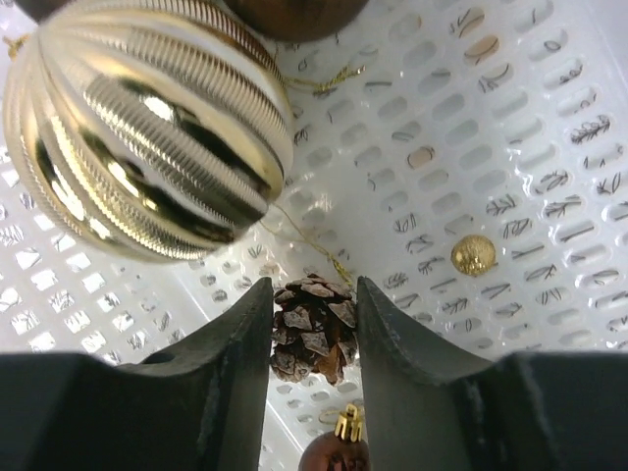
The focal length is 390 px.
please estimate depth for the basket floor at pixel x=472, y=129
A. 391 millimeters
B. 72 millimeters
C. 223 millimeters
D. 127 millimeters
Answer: D.
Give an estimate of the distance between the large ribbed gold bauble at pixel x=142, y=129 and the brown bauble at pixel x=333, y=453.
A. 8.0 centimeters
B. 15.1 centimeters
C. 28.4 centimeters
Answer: B.
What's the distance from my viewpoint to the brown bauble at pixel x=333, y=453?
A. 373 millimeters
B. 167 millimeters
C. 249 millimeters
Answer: B.
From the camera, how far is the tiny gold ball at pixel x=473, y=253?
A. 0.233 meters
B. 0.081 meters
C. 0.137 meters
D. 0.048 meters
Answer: C.
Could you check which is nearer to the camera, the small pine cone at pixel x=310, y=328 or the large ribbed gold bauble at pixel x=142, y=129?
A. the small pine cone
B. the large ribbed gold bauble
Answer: B.
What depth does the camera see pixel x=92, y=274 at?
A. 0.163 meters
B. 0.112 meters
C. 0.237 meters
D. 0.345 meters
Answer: A.
